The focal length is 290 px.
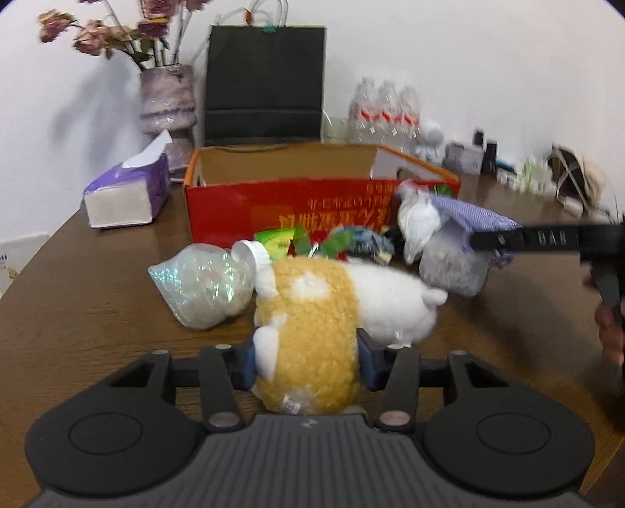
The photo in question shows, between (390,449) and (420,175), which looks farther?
(420,175)

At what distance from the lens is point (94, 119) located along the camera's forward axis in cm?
53.8

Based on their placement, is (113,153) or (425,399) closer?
(425,399)

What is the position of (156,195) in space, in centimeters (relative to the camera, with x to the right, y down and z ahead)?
(-21.2, -9.1, 35.4)

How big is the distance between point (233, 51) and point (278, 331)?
0.603 m

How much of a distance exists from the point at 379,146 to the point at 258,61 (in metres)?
0.313

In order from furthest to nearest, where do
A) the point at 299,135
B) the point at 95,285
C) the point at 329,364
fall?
1. the point at 299,135
2. the point at 95,285
3. the point at 329,364

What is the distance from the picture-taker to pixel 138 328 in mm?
193

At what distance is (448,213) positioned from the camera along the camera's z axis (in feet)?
0.787

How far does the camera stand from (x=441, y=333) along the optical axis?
0.209 m

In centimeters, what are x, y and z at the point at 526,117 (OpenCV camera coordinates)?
(82.7, -55.5, 78.3)

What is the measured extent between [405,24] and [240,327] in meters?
0.857

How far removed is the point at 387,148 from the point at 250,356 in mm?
477

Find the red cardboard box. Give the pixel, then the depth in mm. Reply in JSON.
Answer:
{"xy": [274, 203], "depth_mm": 281}

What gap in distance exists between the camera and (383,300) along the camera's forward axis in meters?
0.162

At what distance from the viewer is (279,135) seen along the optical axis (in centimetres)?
58.7

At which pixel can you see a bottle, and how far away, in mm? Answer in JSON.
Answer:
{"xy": [203, 289], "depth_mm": 176}

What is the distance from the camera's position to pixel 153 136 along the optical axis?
1.729ft

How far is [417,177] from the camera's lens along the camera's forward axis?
1.377ft

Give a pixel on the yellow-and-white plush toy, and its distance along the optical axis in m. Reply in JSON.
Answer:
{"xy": [313, 332], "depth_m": 0.122}
